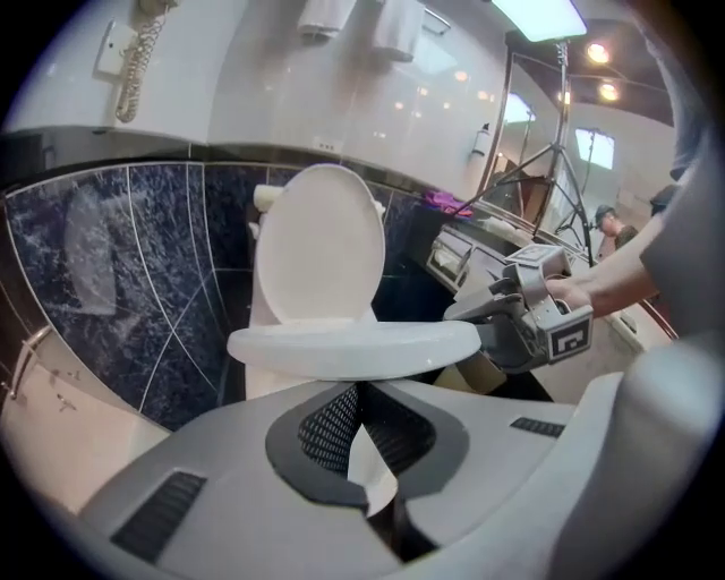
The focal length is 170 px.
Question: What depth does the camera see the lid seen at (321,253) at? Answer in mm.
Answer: 454

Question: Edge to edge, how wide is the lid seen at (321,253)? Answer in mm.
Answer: 341

